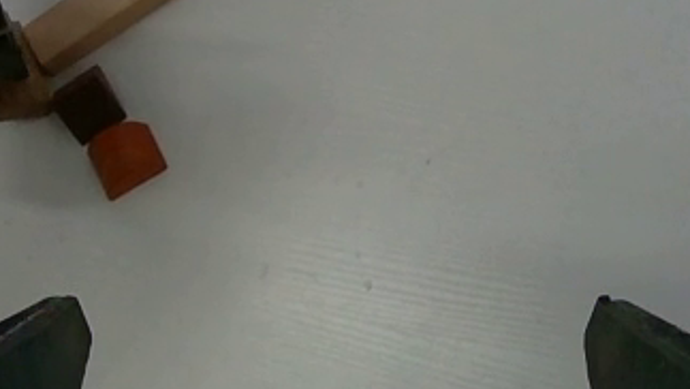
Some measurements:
Prompt: Am I right that the orange block at (127, 154) is wider than 0.6 inches? Write 1 for yes and 0 for no.
Response: 1

Prompt: Checking: how far is the dark brown notched block at (88, 105) from my camera right now?
Response: approx. 17.5 inches

